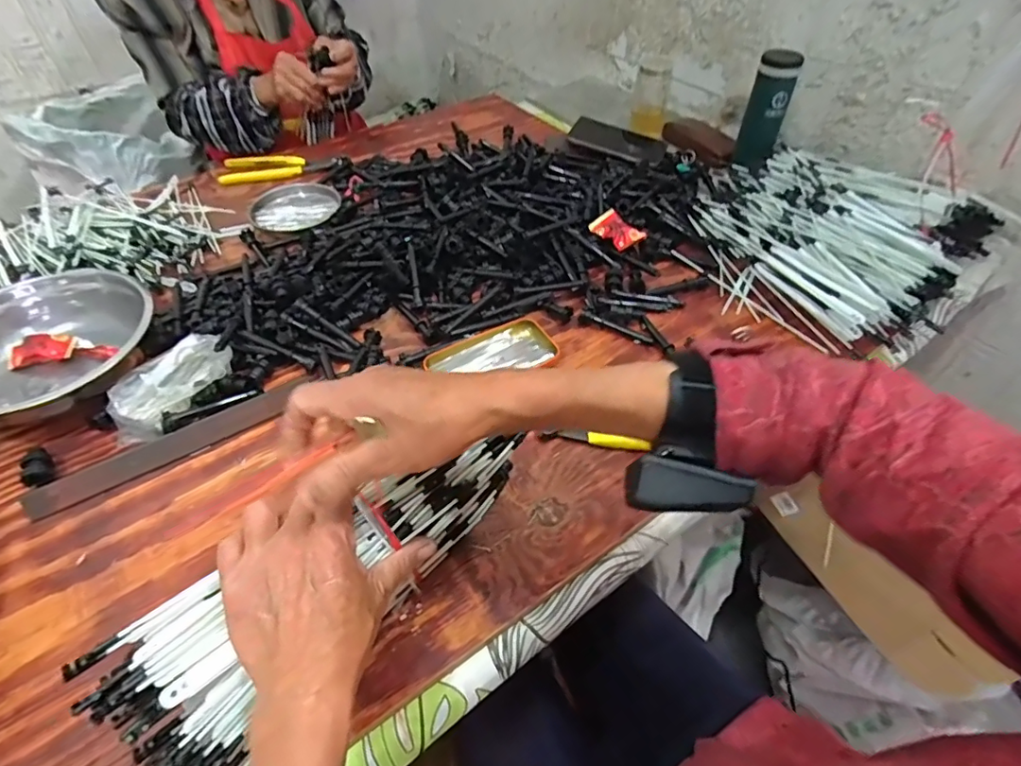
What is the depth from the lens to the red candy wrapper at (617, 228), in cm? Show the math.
Edges: (598, 217), (635, 244)
Physical size parallel to the image plane ≈ 6.4 cm
Size in the image = √((635 − 598)² + (244 − 217)²) = 46 px
Focal length ≈ 530 px
Depth = focal length × physical size / size in the image = 530 × 6.4 / 46 = 73.7 cm
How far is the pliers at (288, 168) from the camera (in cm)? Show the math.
Edges: (220, 173), (342, 162)
Physical size parallel to the image plane ≈ 21.2 cm
Size in the image = √((342 − 220)² + (173 − 162)²) = 122 px
Depth = focal length × physical size / size in the image = 530 × 21.2 / 122 = 92.1 cm
